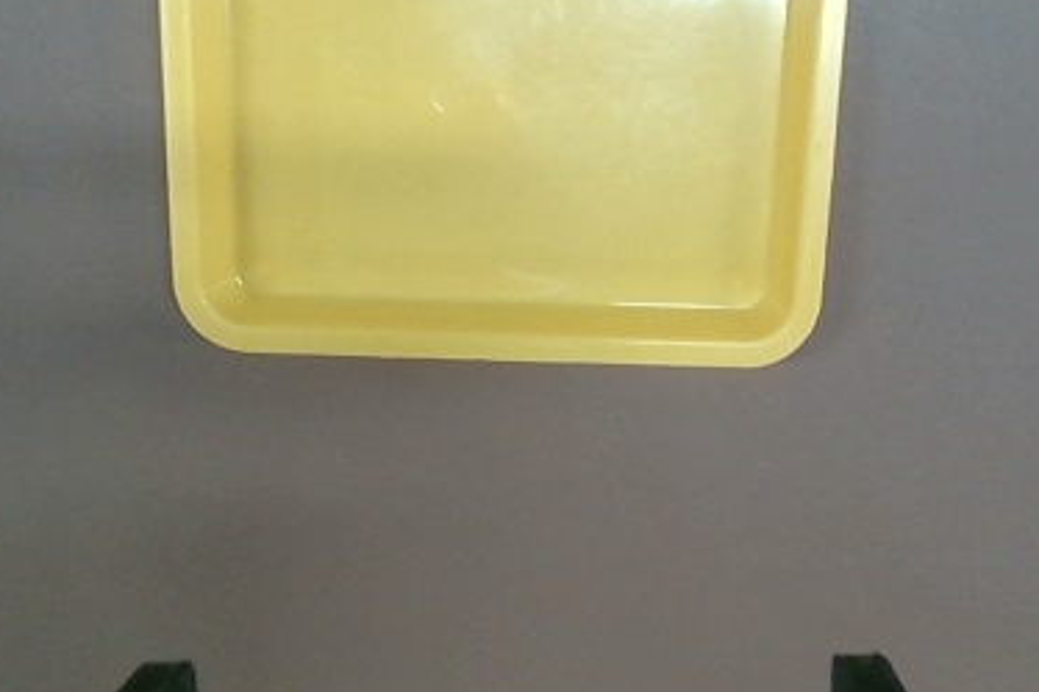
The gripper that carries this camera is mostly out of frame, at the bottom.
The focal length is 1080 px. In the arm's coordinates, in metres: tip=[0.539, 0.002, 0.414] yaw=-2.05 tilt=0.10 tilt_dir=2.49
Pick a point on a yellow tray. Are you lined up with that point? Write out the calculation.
Yellow tray: at (498, 87)
Where the gripper would land: (571, 229)
Gap right in the image ≈ -0.036 m
Gap up in the image ≈ 0.075 m
Image right, in the arm's axes = (cos(yaw), sin(yaw)) = (cos(-2.05), sin(-2.05)) = (-0.461, -0.887)
Image up, in the arm's axes = (-sin(yaw), cos(yaw)) = (0.887, -0.461)
Move = gap right × image right + gap up × image up = -0.036 × (-0.461, -0.887) + 0.075 × (0.887, -0.461) = (0.083, -0.003) m
New position = tip + move = (0.539, 0.002) + (0.083, -0.003) = (0.622, -0.001) m
Length of the move = √(0.083² + (-0.003)²) = 0.083 m
Lined up (within 0.02 m)? 0.083 ≥ 0.02, so no
